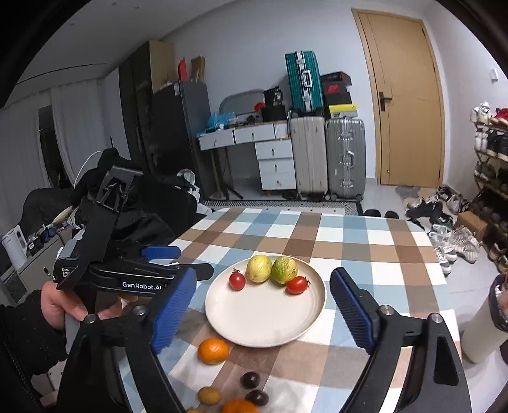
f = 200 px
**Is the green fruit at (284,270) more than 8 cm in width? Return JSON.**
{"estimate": false}

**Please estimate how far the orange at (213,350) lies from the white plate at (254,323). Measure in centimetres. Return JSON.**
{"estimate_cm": 8.6}

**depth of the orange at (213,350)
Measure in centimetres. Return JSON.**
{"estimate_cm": 20.1}

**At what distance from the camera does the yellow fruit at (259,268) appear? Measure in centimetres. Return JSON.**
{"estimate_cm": 33.1}

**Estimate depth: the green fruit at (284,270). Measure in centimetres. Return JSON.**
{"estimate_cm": 31.8}

